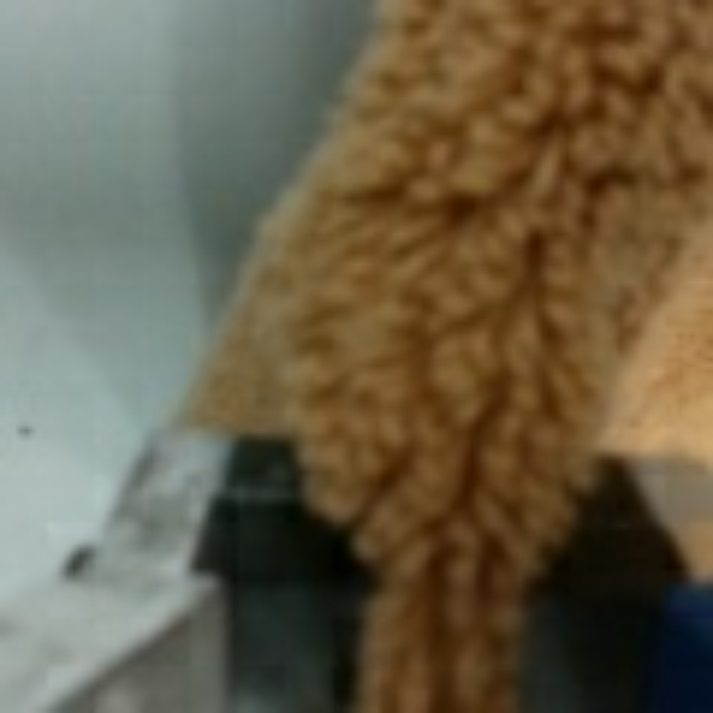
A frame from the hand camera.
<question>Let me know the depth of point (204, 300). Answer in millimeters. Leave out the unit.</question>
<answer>162</answer>
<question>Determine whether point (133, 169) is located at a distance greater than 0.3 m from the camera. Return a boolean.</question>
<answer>false</answer>
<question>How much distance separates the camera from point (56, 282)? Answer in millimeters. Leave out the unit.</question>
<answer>159</answer>
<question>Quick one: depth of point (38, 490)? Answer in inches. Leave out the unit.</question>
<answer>7.2</answer>
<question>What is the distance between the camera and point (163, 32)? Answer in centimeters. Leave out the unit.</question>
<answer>13.7</answer>
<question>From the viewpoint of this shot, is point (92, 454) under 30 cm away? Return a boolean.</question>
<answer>true</answer>
